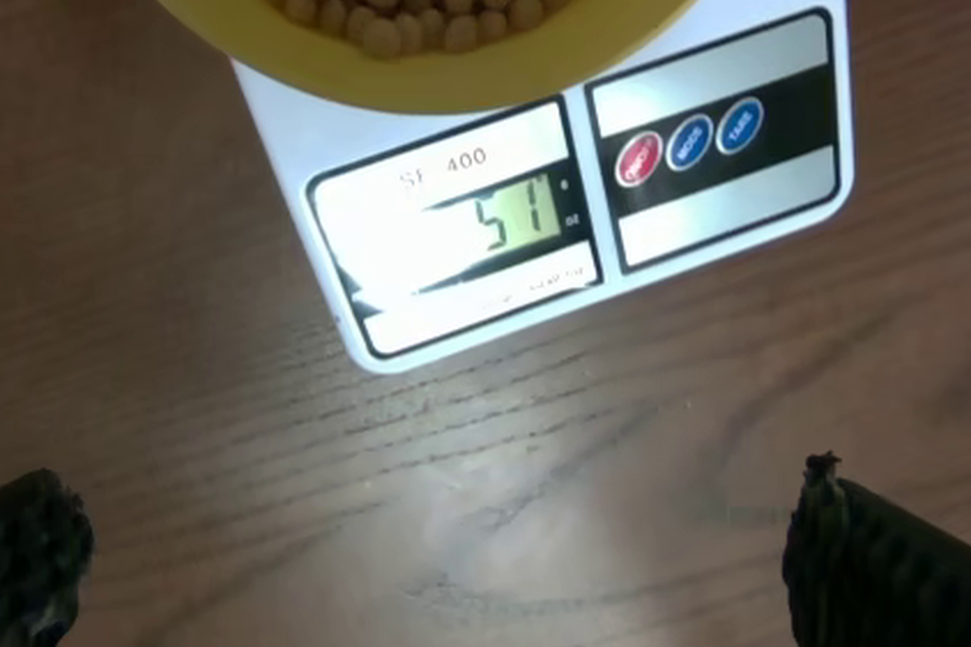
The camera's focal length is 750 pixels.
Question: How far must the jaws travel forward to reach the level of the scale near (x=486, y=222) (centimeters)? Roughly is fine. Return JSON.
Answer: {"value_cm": 11}

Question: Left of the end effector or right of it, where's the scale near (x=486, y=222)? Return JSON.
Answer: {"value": "right"}

